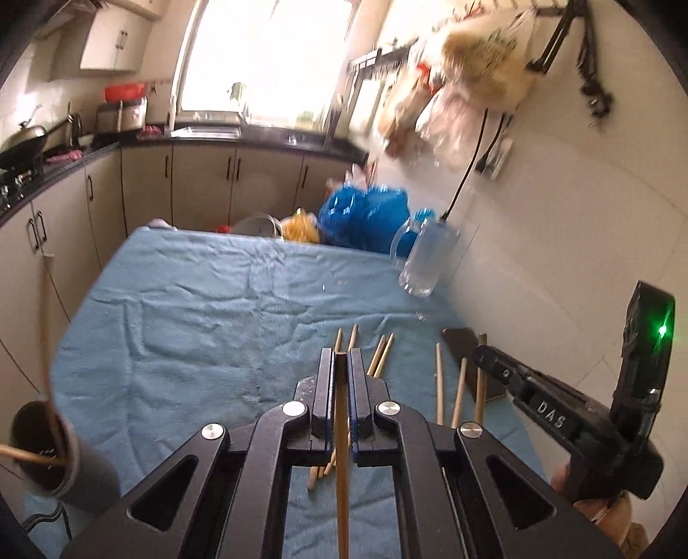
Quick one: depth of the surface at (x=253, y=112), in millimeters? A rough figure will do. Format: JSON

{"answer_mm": 1534}

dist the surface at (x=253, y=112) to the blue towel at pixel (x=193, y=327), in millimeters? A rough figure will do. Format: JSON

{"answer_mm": 1851}

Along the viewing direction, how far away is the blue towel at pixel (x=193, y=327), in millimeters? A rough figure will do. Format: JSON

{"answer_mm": 322}

